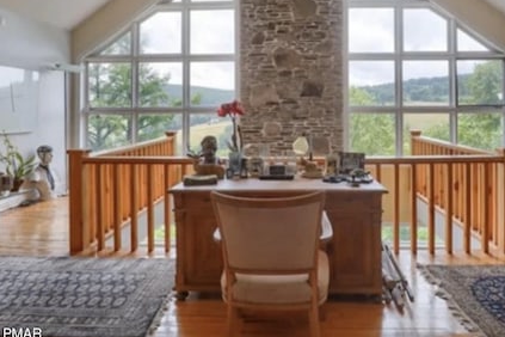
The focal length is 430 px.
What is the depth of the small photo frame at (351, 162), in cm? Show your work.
Edges: (338, 162), (365, 162)
Real span ≈ 19.9 cm
Apparent span = 365 - 338 = 27 px
Depth = focal length * real span / apparent span = 430 * 19.9 / 27 = 316.9 cm
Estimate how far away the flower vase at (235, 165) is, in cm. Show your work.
Edges: (234, 150), (233, 178)
Real span ≈ 20.2 cm
Apparent span = sqrt((234 - 233)^2 + (178 - 150)^2) = 28 px
Depth = focal length * real span / apparent span = 430 * 20.2 / 28 = 310.2 cm
